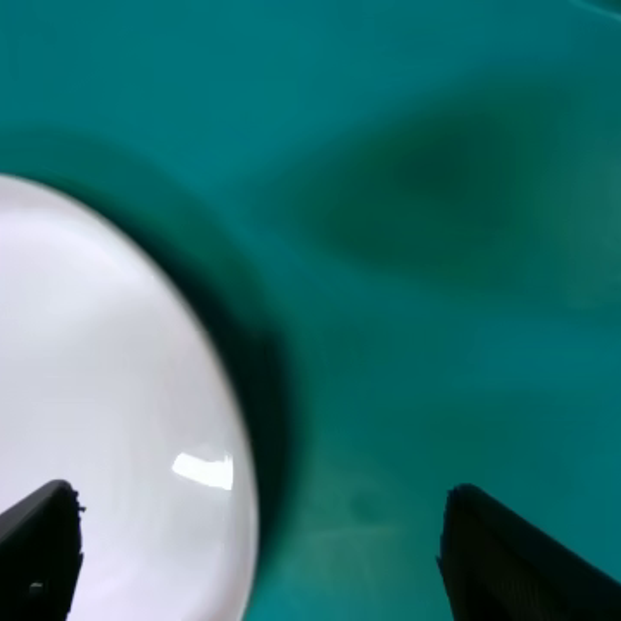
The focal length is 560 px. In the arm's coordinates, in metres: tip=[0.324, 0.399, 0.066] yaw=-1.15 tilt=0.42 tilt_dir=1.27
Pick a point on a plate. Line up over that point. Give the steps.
Plate: pixel (9, 368)
Where the gripper would land: (337, 396)
Gap right in the picture ≈ -0.113 m
Gap up in the picture ≈ -0.001 m
Picture right, in the arm's axes = (cos(yaw), sin(yaw)) = (cos(-1.15), sin(-1.15)) = (0.408, -0.913)
Picture up, in the arm's axes = (-sin(yaw), cos(yaw)) = (0.913, 0.408)
Move = gap right × picture right + gap up × picture up = -0.113 × (0.408, -0.913) + (-0.001) × (0.913, 0.408) = (-0.047, 0.103) m
Target = tip + move = (0.324, 0.399) + (-0.047, 0.103) = (0.277, 0.502) m
Distance to move = √((-0.047)² + 0.103²) = 0.113 m
Lined up to begin with (within 0.02 m)? 0.113 ≥ 0.02, so no
